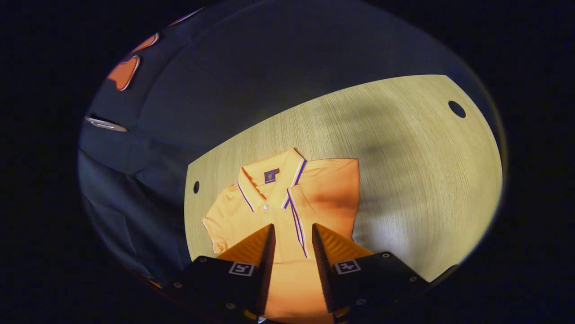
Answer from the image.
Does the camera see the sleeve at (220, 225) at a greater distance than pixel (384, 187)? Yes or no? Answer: Yes.
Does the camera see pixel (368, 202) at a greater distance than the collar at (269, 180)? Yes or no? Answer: No.
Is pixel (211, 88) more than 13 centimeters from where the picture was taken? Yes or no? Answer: Yes.
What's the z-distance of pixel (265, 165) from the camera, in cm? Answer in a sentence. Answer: The z-distance from the camera to pixel (265, 165) is 30.5 centimeters.
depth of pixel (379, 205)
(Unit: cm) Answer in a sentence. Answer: The distance from the camera to pixel (379, 205) is 18.4 centimeters.
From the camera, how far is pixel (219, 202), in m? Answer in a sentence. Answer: The camera sees pixel (219, 202) at a depth of 0.355 meters.
